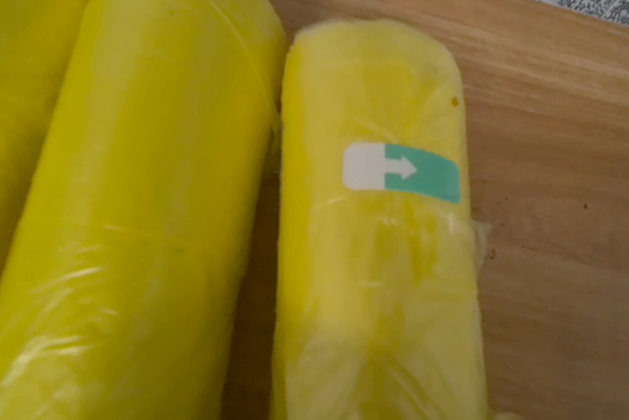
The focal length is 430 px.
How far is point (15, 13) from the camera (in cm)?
9.9
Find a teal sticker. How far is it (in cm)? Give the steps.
Pixel: (380, 166)
Opposite edges: (343, 162), (460, 178)
Size in pixels = √((460 − 343)² + (178 − 162)²) = 118 px
Actual size ≈ 2.7 cm
Depth = focal length × actual size ÷ size in pixels = 430 × 2.7 ÷ 118 = 9.8 cm
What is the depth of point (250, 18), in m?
0.110
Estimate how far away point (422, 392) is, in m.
0.082
